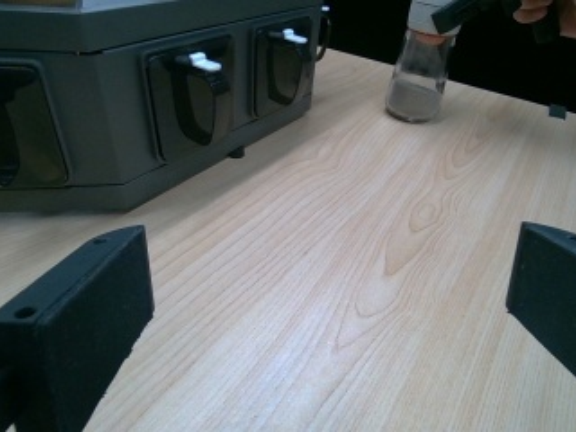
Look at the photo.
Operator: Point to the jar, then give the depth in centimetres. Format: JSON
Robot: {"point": [420, 81], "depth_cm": 43.0}
